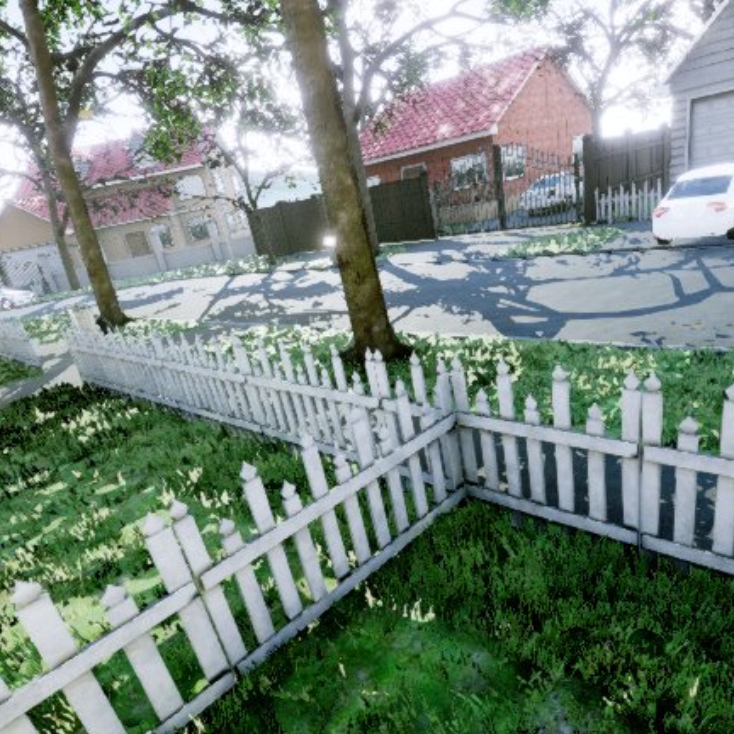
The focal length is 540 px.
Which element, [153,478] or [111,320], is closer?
[153,478]

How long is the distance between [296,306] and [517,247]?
683 cm

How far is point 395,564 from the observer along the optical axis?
3440 mm

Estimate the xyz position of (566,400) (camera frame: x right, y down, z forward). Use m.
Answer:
(1.16, 0.20, 3.07)

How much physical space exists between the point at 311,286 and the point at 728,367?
46.1 feet

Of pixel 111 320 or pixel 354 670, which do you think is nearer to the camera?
pixel 354 670

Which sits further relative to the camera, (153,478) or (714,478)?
(153,478)

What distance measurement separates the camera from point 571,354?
23.3 ft

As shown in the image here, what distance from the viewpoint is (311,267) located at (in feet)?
77.1

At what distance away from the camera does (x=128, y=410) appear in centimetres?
801

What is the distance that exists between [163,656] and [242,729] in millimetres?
827

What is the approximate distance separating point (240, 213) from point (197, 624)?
53514mm

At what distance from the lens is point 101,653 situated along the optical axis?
2.20 metres

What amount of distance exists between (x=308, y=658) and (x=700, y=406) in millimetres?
4176

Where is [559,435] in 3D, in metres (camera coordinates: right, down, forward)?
(1.16, 0.42, 3.17)

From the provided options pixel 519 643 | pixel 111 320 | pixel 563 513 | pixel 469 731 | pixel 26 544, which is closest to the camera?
pixel 469 731

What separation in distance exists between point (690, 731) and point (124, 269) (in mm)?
39640

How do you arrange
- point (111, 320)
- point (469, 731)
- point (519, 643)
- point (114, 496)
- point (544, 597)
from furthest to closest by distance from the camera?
1. point (111, 320)
2. point (114, 496)
3. point (544, 597)
4. point (519, 643)
5. point (469, 731)

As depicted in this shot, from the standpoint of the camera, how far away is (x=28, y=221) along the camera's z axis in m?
40.5

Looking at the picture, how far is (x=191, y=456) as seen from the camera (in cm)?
596

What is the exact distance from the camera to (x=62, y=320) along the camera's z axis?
21.7 meters

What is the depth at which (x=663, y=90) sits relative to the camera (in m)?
17.1

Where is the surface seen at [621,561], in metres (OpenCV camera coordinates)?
(1.50, 1.15, 3.00)
